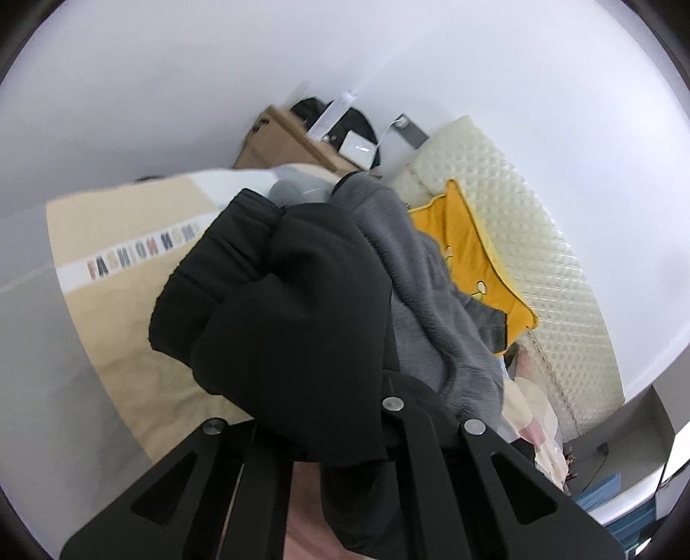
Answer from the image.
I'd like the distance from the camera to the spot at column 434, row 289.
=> about 52.6 centimeters
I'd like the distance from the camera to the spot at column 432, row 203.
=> about 82.7 centimeters
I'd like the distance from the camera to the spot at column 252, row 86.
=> about 65.2 centimeters
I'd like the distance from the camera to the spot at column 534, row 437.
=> about 56.5 centimeters
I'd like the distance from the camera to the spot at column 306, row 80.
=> about 78.4 centimeters
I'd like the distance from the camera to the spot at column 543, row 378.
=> about 87.2 centimeters
